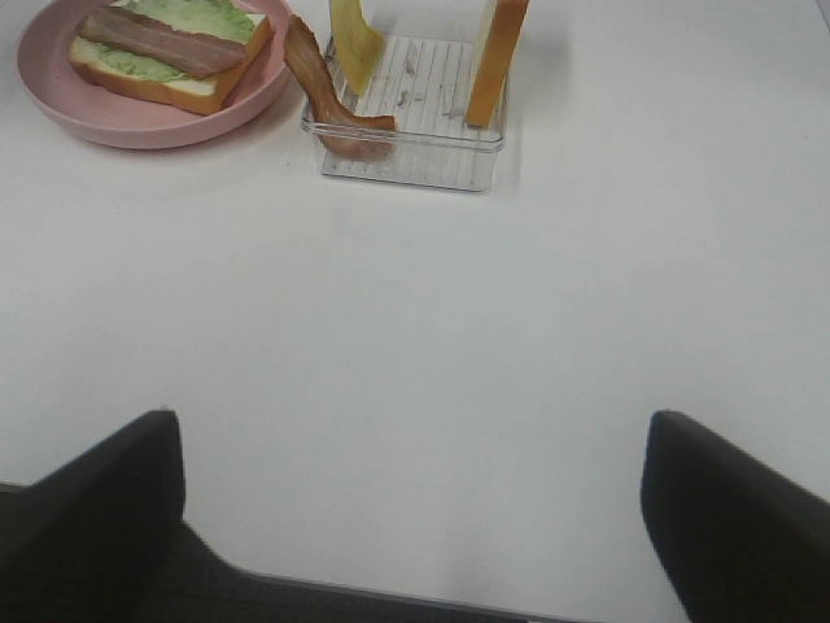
Working leftmost-first in the camera view, which should be grasped before the other, the yellow cheese slice at column 358, row 44 or the sandwich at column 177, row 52?
The sandwich
If this image had been mistakenly mirrored left-to-right, on which side of the sandwich would the yellow cheese slice at column 358, row 44 appear, right or left?
Left
Suppose a half-photo thumbnail must exclude the white bread slice at column 202, row 96. Which half, right or left, should it show?
Right
